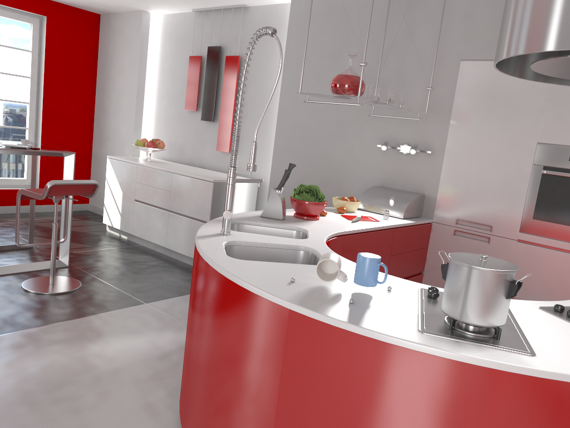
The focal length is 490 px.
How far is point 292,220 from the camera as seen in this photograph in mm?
2862

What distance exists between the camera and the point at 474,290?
134cm

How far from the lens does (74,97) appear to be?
6.39 meters

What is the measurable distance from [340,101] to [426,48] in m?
0.93

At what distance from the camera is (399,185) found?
151 inches

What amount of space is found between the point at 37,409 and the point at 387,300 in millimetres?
1712

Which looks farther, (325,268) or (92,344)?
(92,344)

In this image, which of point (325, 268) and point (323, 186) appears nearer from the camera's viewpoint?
point (325, 268)

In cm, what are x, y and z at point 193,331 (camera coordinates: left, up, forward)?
(37, -47, 199)

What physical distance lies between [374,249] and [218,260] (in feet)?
4.83

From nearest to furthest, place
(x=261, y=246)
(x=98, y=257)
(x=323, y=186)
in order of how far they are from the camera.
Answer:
(x=261, y=246) → (x=323, y=186) → (x=98, y=257)

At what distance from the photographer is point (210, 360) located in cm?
179

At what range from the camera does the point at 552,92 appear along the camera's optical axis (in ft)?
10.3

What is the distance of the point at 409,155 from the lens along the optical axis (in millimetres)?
3770

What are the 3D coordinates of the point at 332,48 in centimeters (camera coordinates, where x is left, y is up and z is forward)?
(-40, 140, 417)

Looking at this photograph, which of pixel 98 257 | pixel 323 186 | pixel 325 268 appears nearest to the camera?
pixel 325 268

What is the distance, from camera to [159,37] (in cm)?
601

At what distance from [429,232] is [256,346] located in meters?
2.42

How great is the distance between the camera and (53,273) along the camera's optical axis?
379cm

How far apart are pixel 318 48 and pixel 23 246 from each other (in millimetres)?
2864

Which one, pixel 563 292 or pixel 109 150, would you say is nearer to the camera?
pixel 563 292

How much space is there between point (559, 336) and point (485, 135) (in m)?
2.22

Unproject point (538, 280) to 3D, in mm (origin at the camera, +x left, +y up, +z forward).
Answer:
(-1659, -435, 3231)
